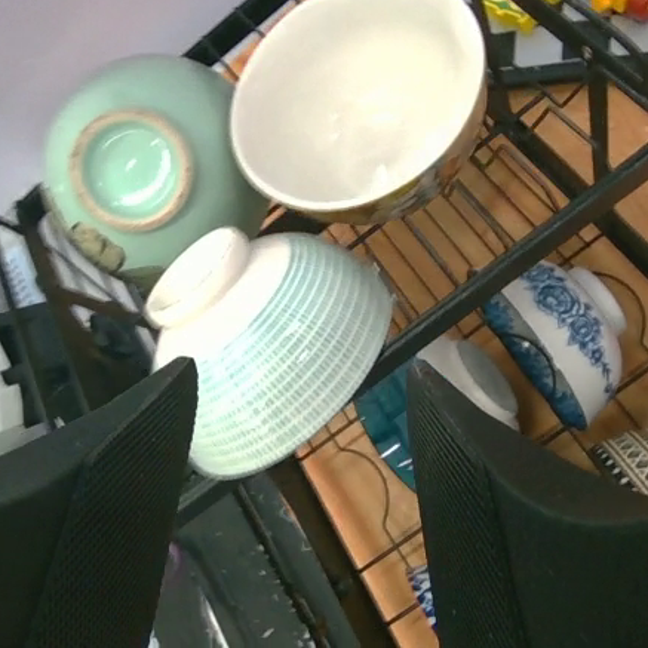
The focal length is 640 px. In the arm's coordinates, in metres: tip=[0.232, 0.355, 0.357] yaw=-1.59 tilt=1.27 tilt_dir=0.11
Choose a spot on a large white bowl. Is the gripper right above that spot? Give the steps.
Large white bowl: pixel (359, 92)
Where the gripper would land: (508, 484)
Offset right in the image ≈ -0.019 m
Offset up in the image ≈ 0.161 m
Image right, in the arm's axes = (cos(yaw), sin(yaw)) = (cos(-1.59), sin(-1.59)) = (-0.019, -1.000)
Image up, in the arm's axes = (-sin(yaw), cos(yaw)) = (1.000, -0.019)
Move = offset right × image right + offset up × image up = -0.019 × (-0.019, -1.000) + 0.161 × (1.000, -0.019) = (0.161, 0.016) m
New position = tip + move = (0.232, 0.355) + (0.161, 0.016) = (0.393, 0.371) m
Distance to move = √(0.161² + 0.016²) = 0.162 m
Lined up (within 0.02 m)? 0.162 ≥ 0.02, so no
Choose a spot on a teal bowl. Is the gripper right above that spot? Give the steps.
Teal bowl: pixel (144, 184)
Where the gripper would land: (508, 484)
Offset right in the image ≈ -0.104 m
Offset up in the image ≈ 0.107 m
Image right, in the arm's axes = (cos(yaw), sin(yaw)) = (cos(-1.59), sin(-1.59)) = (-0.019, -1.000)
Image up, in the arm's axes = (-sin(yaw), cos(yaw)) = (1.000, -0.019)
Move = offset right × image right + offset up × image up = -0.104 × (-0.019, -1.000) + 0.107 × (1.000, -0.019) = (0.109, 0.102) m
New position = tip + move = (0.232, 0.355) + (0.109, 0.102) = (0.341, 0.457) m
Distance to move = √(0.109² + 0.102²) = 0.149 m
Lined up (within 0.02 m)? 0.149 ≥ 0.02, so no
